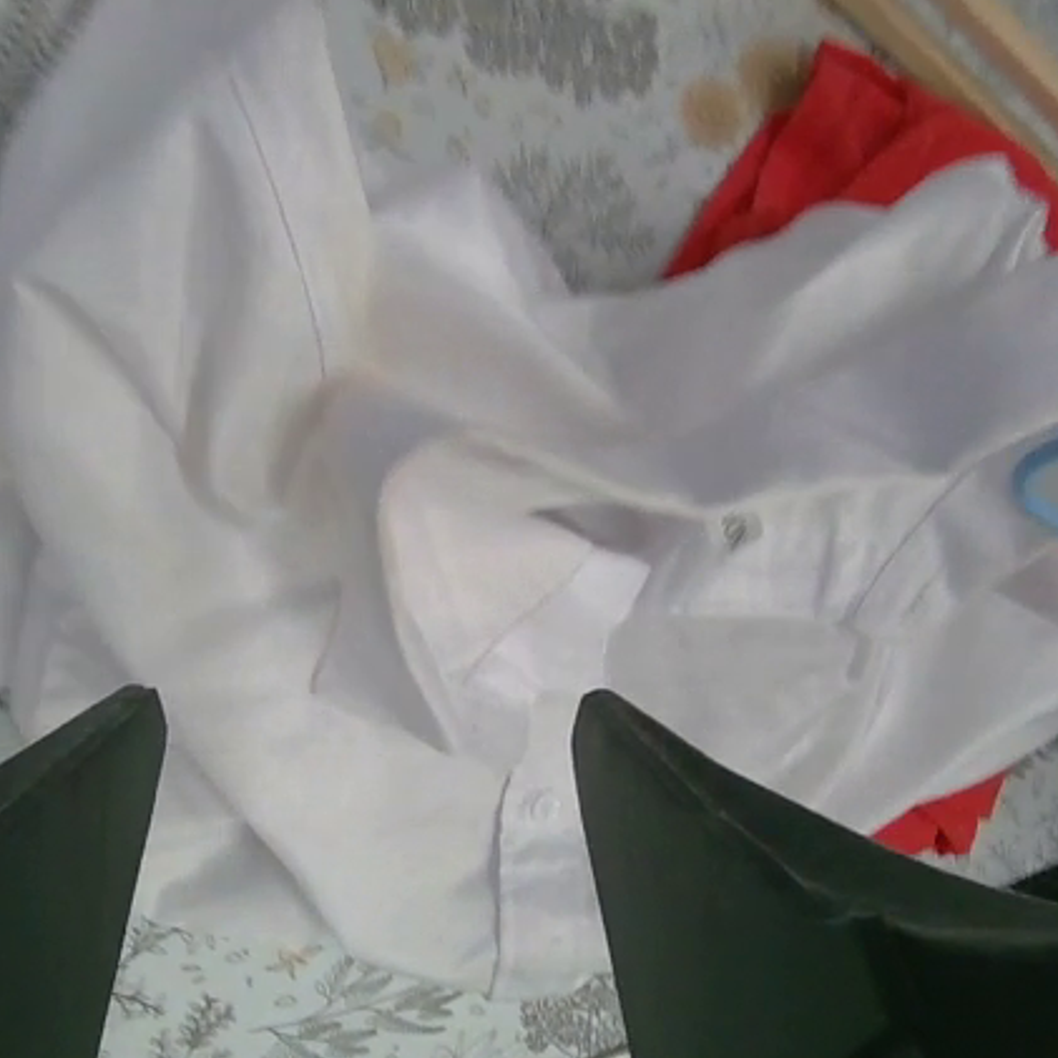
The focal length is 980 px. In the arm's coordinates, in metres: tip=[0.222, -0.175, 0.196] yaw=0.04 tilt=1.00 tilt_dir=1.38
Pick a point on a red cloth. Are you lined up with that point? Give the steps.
Red cloth: pixel (865, 134)
Spot straight below the gripper: (215, 692)
Offset right in the image ≈ 0.272 m
Offset up in the image ≈ 0.230 m
Image right, in the arm's axes = (cos(yaw), sin(yaw)) = (cos(0.04), sin(0.04)) = (0.999, 0.040)
Image up, in the arm's axes = (-sin(yaw), cos(yaw)) = (-0.040, 0.999)
Move = offset right × image right + offset up × image up = 0.272 × (0.999, 0.040) + 0.230 × (-0.040, 0.999) = (0.263, 0.241) m
New position = tip + move = (0.222, -0.175) + (0.263, 0.241) = (0.485, 0.066) m
Length of the move = √(0.263² + 0.241²) = 0.357 m
Lined up (within 0.02 m)? 0.357 ≥ 0.02, so no
